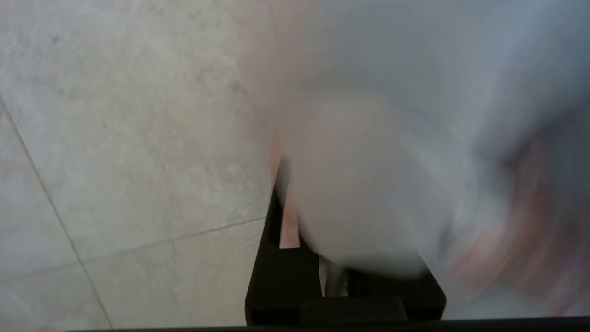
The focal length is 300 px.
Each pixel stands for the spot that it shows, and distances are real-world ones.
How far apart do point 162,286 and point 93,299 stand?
9.0cm

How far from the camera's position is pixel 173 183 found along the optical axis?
364 millimetres

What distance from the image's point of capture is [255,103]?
0.350 meters

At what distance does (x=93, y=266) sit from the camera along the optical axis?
1.250ft

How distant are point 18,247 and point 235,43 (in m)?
0.360

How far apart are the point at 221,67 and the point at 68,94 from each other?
0.551 ft

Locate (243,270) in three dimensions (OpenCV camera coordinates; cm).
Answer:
(-7.2, 13.8, 40.9)

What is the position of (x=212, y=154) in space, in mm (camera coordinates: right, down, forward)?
(-99, -19, 360)

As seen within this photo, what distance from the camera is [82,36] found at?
0.309 metres

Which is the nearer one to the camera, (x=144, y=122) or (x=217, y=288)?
(x=144, y=122)

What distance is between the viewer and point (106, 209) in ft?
1.189

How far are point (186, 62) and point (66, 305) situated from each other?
355mm

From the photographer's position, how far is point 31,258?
367 mm

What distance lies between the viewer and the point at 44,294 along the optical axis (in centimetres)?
38.3

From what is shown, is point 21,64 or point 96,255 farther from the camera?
point 96,255

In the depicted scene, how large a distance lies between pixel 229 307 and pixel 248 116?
27.0 cm

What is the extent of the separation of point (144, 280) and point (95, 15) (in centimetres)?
31.9

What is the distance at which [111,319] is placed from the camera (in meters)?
0.405

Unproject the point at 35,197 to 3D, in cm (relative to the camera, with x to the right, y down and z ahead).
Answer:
(-30.6, 3.2, 34.8)

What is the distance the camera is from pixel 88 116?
13.03 inches

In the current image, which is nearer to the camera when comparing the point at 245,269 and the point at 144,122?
the point at 144,122
